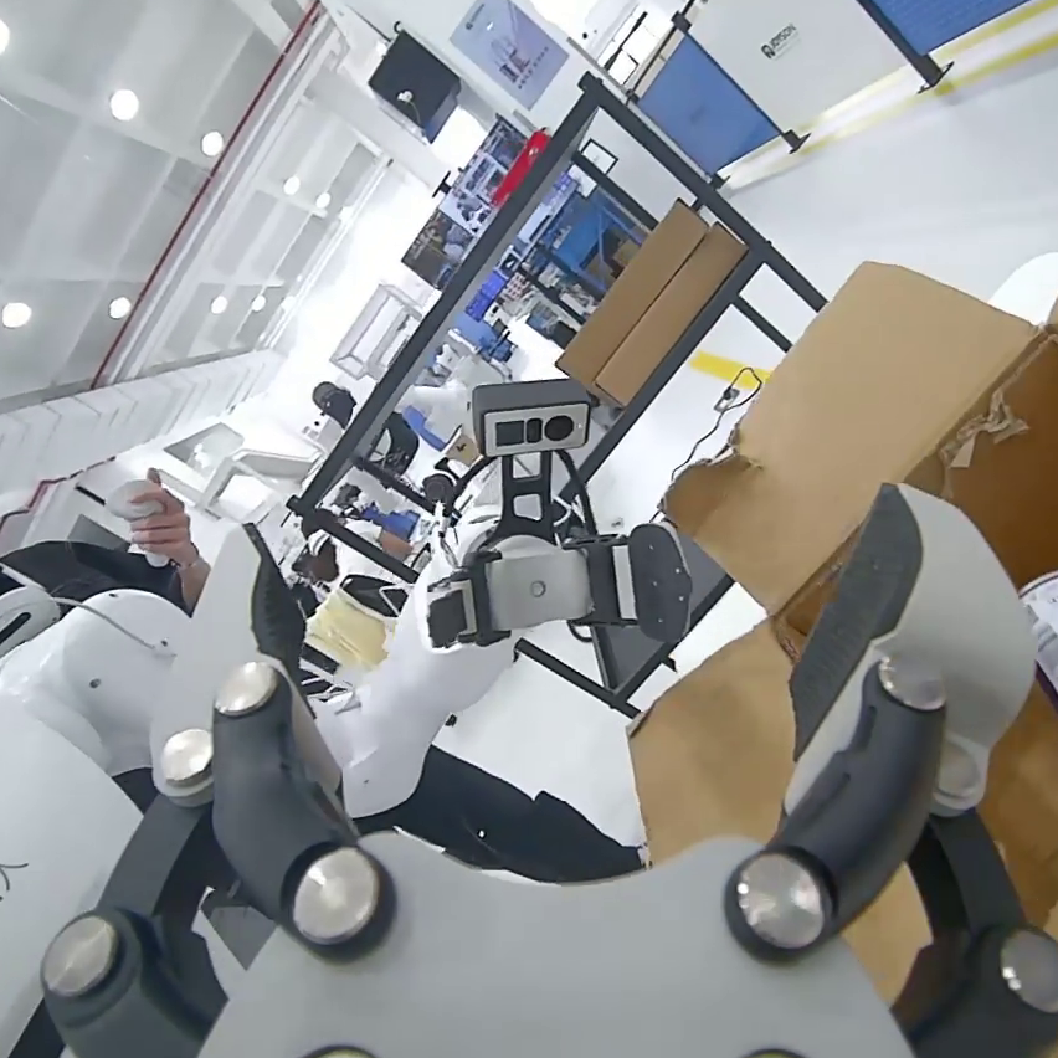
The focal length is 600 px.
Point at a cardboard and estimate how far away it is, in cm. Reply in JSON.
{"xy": [708, 265], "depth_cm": 90.7}
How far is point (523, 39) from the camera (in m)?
3.677
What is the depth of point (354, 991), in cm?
5.4
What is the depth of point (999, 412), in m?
0.349
